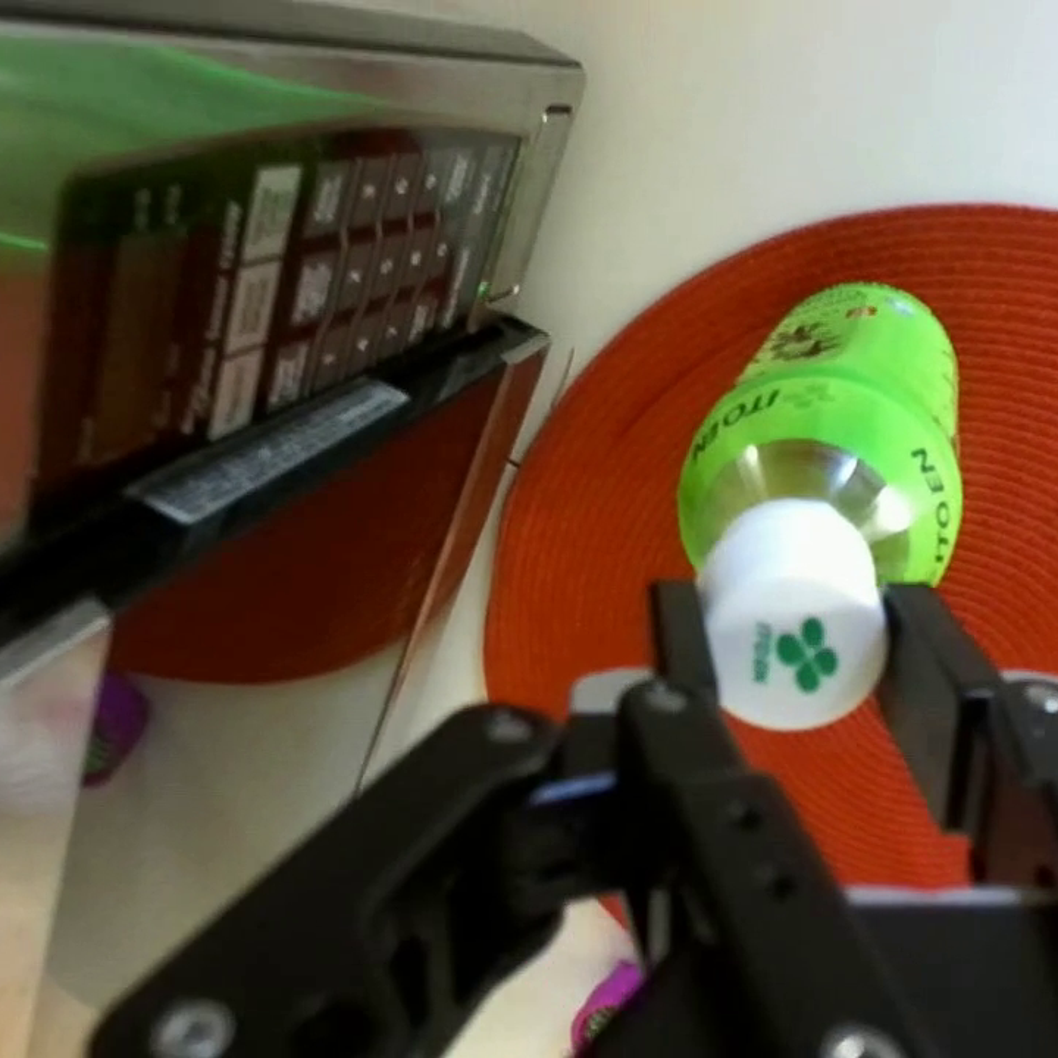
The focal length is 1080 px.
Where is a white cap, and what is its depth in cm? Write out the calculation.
Location: (791, 582)
Edges: (771, 501), (816, 726)
Size in the image = sqrt((816 - 771)**2 + (726 - 501)**2) = 229 px
True size ~ 3.6 cm
Depth = focal length * true size / size in the image = 1080 * 3.6 / 229 = 17.0 cm
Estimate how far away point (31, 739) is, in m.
0.18
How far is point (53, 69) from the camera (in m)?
0.15
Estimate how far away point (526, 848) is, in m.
0.12
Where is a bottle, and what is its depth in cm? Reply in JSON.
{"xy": [816, 487], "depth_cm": 18.5}
